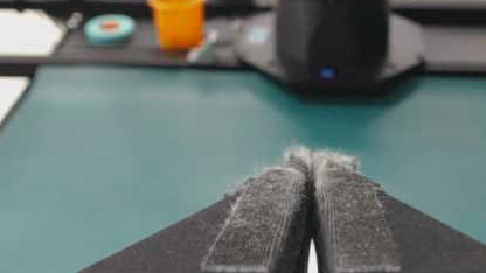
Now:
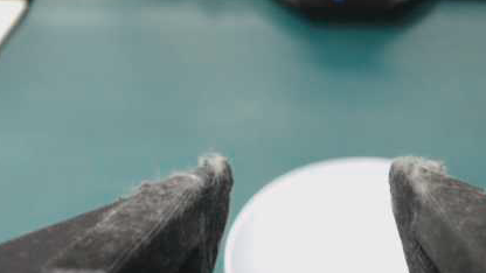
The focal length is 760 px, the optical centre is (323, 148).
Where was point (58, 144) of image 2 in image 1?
[57, 218]
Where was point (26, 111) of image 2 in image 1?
[26, 186]
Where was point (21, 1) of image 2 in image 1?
[23, 81]
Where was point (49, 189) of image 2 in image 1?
[47, 263]
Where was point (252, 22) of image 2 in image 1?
[245, 99]
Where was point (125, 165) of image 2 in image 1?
[121, 238]
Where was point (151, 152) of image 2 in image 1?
[146, 225]
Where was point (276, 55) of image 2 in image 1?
[267, 130]
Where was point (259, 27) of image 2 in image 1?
[252, 103]
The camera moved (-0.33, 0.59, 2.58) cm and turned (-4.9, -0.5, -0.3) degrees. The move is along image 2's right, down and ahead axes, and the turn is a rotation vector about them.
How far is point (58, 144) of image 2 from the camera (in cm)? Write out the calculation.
Match in image 1: (57, 218)
Lens distortion: small
Corrected for the turn = (57, 218) rotated by (4.9, 0.5, 0.3) degrees = (65, 151)
Parallax in x = 65 - 58 = 7 px, too small to triangulate
Depth by eye ≈ 57.1 cm
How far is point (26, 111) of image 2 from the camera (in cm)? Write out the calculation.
Match in image 1: (26, 186)
Lens distortion: small
Corrected for the turn = (26, 186) rotated by (4.9, 0.5, 0.3) degrees = (34, 119)
Parallax in x = 34 - 26 = 8 px, too small to triangulate
Depth by eye ≈ 60.3 cm
